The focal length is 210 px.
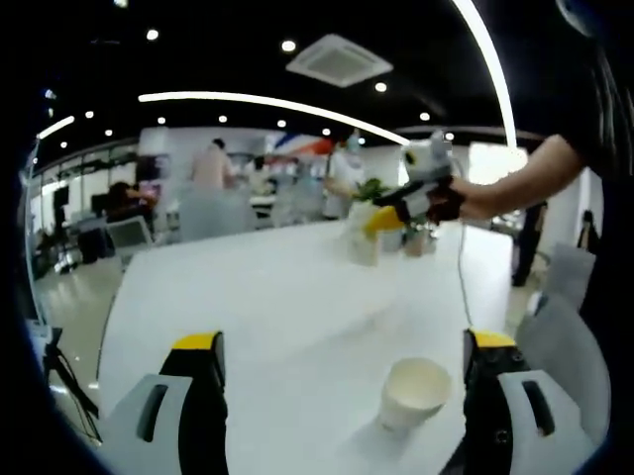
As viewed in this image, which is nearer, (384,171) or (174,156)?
(174,156)

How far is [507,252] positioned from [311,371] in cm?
127.4

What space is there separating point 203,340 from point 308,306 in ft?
1.325

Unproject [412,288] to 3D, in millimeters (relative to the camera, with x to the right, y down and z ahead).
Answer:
(213, 131, 584)

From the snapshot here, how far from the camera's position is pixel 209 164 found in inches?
76.28

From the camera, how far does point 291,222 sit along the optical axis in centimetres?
245.9

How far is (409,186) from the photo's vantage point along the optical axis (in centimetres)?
32.7

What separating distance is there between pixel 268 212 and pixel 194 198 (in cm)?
165.5

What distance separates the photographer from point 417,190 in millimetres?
293

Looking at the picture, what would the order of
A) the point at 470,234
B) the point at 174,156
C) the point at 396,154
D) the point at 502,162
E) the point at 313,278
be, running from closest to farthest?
the point at 313,278 → the point at 470,234 → the point at 174,156 → the point at 502,162 → the point at 396,154

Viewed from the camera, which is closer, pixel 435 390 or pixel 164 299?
pixel 435 390

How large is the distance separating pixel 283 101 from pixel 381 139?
336.6 cm

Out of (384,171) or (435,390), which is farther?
(384,171)

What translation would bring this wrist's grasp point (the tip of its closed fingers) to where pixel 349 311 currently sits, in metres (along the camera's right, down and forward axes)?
(0.025, 0.104, 0.343)

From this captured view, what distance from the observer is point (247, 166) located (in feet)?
14.617

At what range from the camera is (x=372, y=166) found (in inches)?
230.81

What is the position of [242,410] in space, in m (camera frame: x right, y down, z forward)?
(-0.132, 0.226, 0.196)

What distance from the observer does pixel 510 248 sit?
1079 millimetres

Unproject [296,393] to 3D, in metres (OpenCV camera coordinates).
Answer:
(-0.062, 0.216, 0.244)

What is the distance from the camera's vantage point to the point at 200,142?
11.934ft

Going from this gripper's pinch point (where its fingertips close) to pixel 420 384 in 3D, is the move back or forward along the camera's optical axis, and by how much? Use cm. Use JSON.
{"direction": "forward", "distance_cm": 4.1}

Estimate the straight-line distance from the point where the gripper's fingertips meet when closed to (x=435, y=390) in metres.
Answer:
0.138

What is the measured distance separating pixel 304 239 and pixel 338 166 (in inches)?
34.92

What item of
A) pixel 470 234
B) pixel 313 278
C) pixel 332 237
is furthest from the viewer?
pixel 470 234

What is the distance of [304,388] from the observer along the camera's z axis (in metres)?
0.255

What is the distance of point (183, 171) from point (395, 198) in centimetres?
495.6

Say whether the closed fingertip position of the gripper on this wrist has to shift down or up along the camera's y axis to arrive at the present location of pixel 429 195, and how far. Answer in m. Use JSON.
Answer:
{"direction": "up", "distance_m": 0.119}
